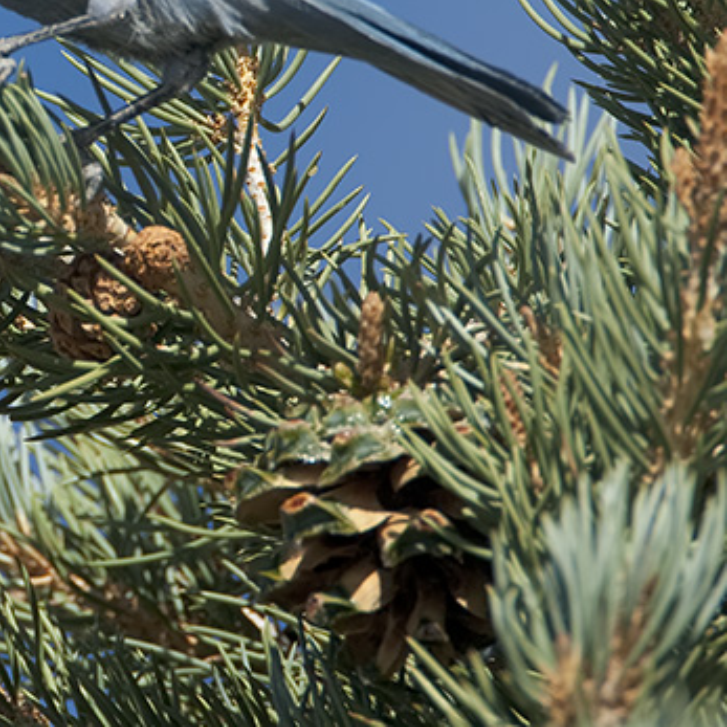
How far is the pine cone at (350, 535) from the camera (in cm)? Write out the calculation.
Endpoints: (334, 400), (462, 656)
Actual span ≈ 6.0 cm
Span in pixels = √((462 − 334)² + (656 − 400)²) = 286 px
Focal length ≈ 28010 px
Depth = focal length × actual span ÷ span in pixels = 28010 × 6.0 ÷ 286 = 587.6 cm
